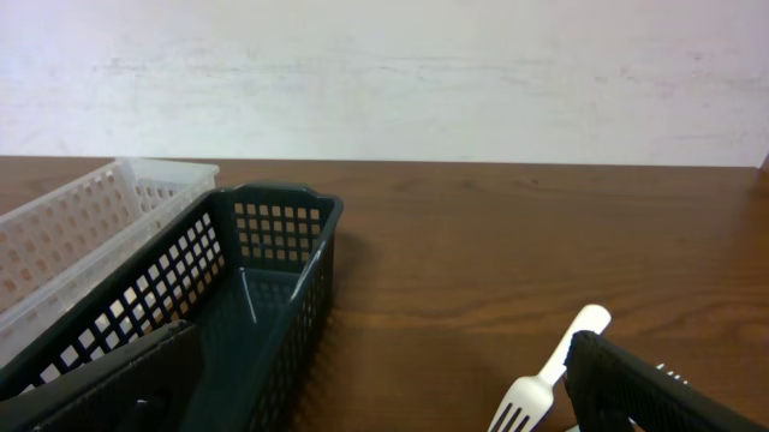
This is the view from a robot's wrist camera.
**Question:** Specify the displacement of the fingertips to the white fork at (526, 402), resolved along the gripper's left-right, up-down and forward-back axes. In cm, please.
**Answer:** 9.4 right, 14.5 down, 10.8 forward

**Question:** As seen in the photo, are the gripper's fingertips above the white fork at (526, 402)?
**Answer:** yes

